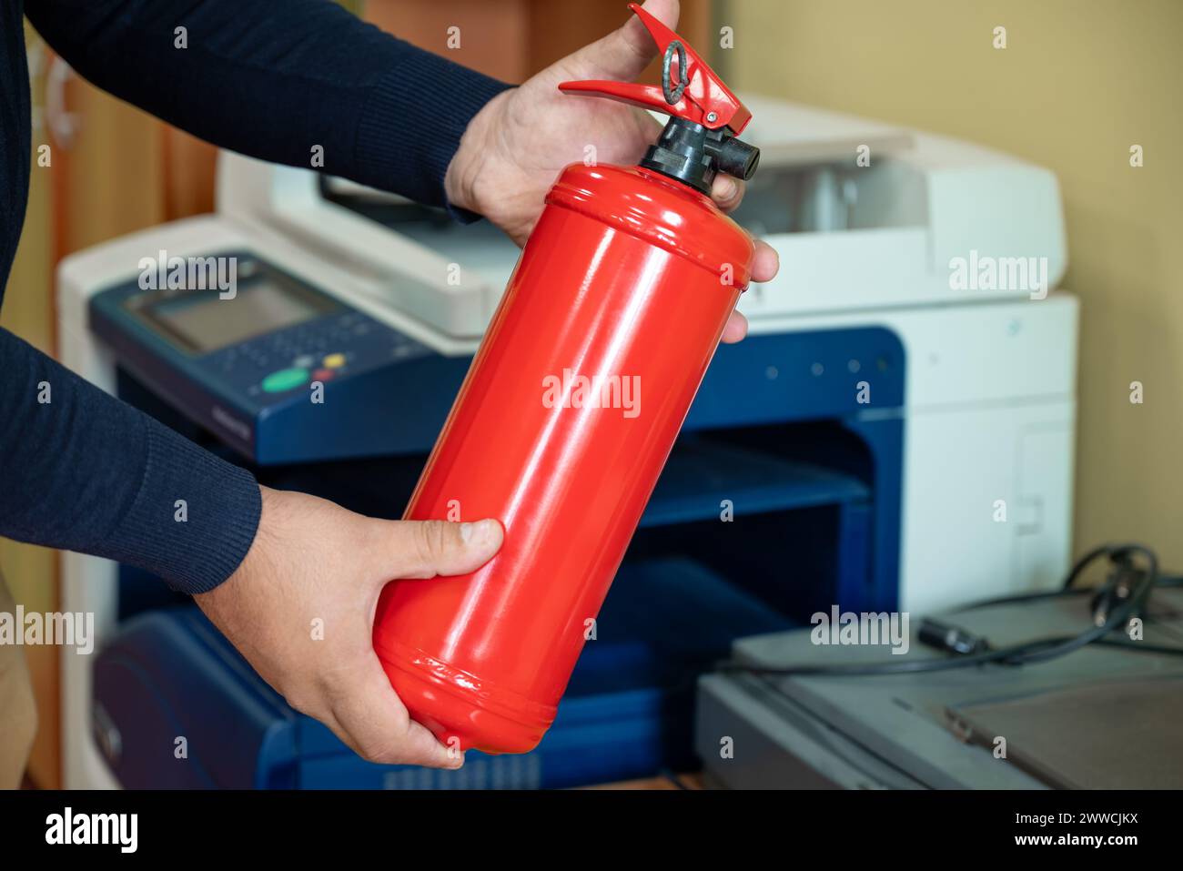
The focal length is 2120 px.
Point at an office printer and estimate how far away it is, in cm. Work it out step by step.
Pixel: (746, 491)
Opposite edges: (65, 555), (1073, 357)
Apparent size = sqrt((1073 - 65)^2 + (555 - 357)^2) = 1027 px
Real size ≈ 66.0 cm
Distance from the camera = focal length * real size / apparent size = 2120 * 66.0 / 1027 = 136.2 cm
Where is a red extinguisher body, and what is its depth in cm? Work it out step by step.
Pixel: (559, 444)
Opposite edges: (445, 737), (667, 178)
Apparent size = sqrt((667 - 445)^2 + (737 - 178)^2) = 601 px
Real size ≈ 27.4 cm
Distance from the camera = focal length * real size / apparent size = 2120 * 27.4 / 601 = 96.7 cm
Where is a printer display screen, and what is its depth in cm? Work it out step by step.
Pixel: (229, 315)
Opposite edges: (149, 319), (319, 308)
Apparent size = sqrt((319 - 149)^2 + (319 - 308)^2) = 170 px
Real size ≈ 11.1 cm
Distance from the camera = focal length * real size / apparent size = 2120 * 11.1 / 170 = 138.4 cm
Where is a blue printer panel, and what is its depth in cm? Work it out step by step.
Pixel: (275, 365)
Opposite edges: (90, 308), (445, 410)
Apparent size = sqrt((445 - 90)^2 + (410 - 308)^2) = 369 px
Real size ≈ 22.4 cm
Distance from the camera = focal length * real size / apparent size = 2120 * 22.4 / 369 = 128.7 cm
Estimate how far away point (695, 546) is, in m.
1.599
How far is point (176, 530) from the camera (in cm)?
97.0
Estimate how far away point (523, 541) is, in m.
0.964
